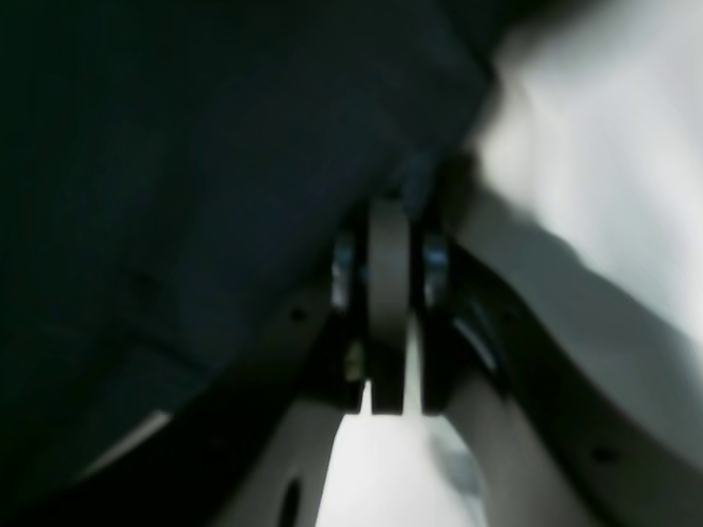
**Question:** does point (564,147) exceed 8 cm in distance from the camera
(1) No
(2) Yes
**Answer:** 2

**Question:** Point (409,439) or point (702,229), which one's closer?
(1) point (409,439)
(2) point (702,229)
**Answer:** 2

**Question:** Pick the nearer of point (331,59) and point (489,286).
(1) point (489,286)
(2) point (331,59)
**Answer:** 1

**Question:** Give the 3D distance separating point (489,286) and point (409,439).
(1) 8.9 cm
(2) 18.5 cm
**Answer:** 1

